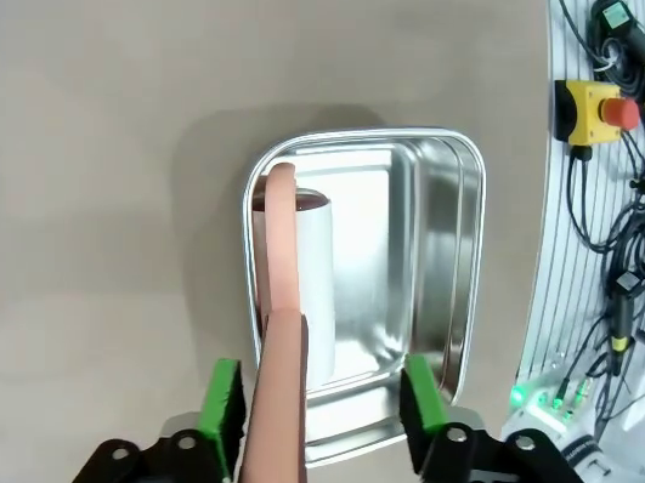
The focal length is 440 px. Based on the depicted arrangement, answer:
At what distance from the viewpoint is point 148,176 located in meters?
0.212

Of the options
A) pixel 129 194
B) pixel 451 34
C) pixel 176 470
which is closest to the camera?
pixel 176 470

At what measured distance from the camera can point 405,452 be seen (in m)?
0.346

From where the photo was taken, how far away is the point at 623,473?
451mm

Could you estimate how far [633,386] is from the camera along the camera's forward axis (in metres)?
0.760

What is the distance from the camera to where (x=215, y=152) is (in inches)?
8.71

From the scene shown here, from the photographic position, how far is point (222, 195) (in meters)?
0.229

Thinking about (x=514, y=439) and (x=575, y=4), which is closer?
(x=514, y=439)

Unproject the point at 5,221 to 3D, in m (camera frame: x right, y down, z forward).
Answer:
(-0.164, -0.012, 0.187)

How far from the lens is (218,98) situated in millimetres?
214

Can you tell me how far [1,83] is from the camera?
0.168 m

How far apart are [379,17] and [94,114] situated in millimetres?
165

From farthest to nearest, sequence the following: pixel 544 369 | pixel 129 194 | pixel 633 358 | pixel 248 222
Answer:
pixel 633 358
pixel 544 369
pixel 129 194
pixel 248 222

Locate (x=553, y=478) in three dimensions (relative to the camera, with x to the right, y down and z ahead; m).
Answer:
(0.054, 0.054, 0.082)

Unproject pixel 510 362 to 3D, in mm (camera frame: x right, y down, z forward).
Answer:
(170, 107, 362)

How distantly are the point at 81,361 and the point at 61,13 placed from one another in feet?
0.623

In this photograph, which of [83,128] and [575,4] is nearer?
[83,128]

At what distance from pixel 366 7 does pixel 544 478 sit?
239 millimetres

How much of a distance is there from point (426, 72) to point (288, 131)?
0.314 ft

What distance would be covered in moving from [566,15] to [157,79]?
0.510 meters

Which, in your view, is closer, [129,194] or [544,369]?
[129,194]

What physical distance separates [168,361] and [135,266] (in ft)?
0.203

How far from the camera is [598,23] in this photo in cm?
46.5
